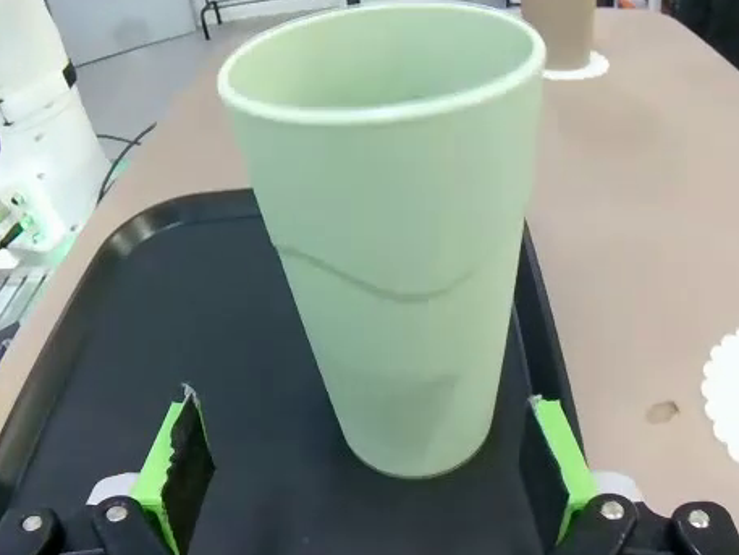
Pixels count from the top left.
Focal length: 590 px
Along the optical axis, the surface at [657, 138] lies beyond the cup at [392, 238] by 27 cm.
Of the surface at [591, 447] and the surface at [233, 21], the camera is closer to the surface at [591, 447].
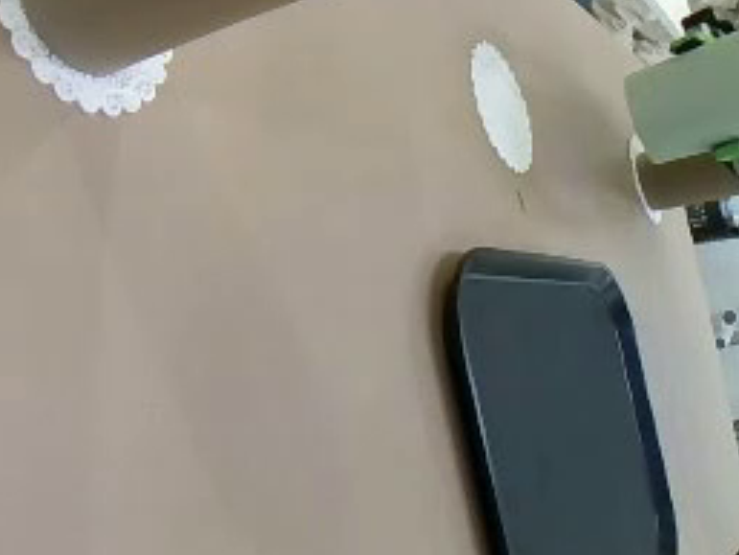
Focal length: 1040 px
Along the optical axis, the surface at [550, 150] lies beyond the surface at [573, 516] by 18 cm.
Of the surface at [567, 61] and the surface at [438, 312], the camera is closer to the surface at [438, 312].
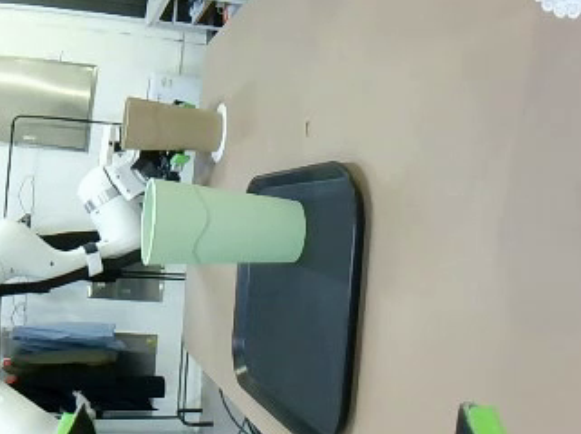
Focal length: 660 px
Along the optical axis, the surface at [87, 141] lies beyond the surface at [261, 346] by 351 cm.
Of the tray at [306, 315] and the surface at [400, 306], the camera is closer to the surface at [400, 306].
